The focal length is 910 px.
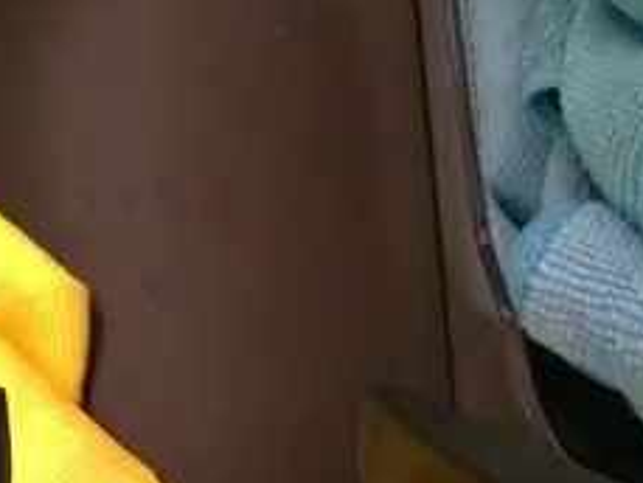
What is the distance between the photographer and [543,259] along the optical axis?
151 millimetres

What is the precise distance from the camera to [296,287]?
0.808ft

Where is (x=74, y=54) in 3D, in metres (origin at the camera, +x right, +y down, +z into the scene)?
(-0.074, -0.057, 0.270)

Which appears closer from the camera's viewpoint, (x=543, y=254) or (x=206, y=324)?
(x=543, y=254)

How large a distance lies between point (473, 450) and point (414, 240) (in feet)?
0.537

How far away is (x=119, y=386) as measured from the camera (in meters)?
0.235

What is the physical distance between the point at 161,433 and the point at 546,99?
0.119 m

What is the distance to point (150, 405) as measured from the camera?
0.233 m

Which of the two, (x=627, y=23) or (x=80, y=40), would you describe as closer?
(x=627, y=23)

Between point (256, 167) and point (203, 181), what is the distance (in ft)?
0.050

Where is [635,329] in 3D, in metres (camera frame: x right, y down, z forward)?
(0.044, 0.013, 0.144)

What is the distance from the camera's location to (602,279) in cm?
14.7

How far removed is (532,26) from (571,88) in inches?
1.32

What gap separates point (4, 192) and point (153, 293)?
55mm

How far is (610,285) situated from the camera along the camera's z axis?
0.481ft

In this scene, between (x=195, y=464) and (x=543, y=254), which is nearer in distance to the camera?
(x=543, y=254)

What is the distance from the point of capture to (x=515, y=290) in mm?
154

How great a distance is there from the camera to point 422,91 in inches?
10.59

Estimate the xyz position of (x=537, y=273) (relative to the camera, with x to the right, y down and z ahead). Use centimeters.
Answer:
(3.2, 0.5, 15.1)

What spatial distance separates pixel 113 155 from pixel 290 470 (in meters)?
0.101

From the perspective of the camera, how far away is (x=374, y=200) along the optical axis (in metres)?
0.256
